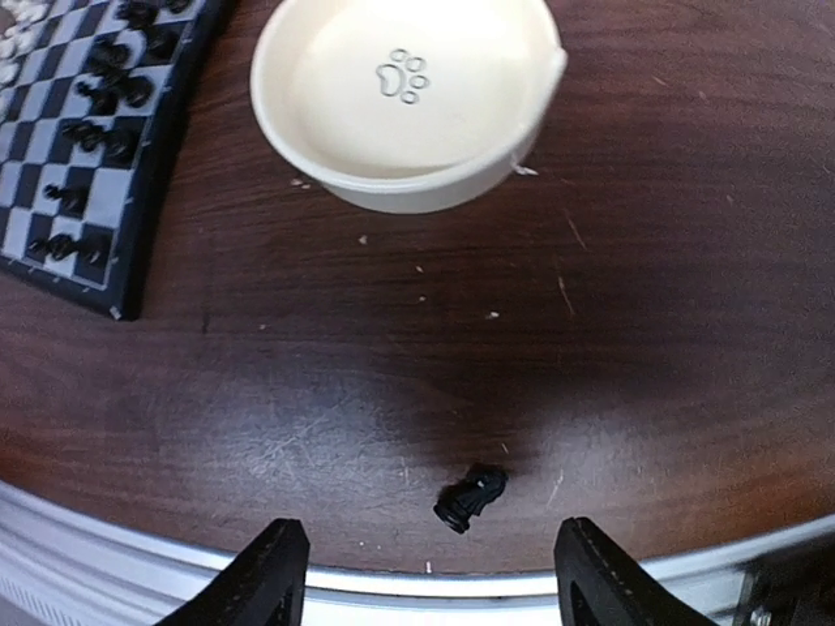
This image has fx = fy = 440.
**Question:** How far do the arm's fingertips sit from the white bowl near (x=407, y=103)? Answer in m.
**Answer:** 0.168 metres

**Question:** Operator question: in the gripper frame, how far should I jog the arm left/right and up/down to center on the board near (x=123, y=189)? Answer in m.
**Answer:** 0.161 metres left and 0.069 metres up

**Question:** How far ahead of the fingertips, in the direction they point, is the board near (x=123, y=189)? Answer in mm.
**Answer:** 137 millimetres

